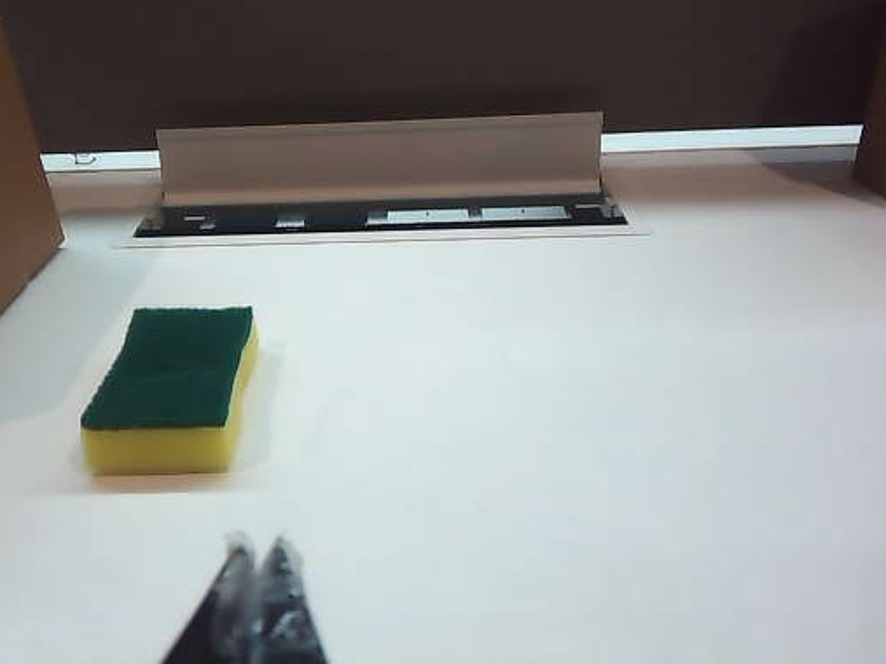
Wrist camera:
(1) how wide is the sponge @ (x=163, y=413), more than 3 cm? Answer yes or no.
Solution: Yes.
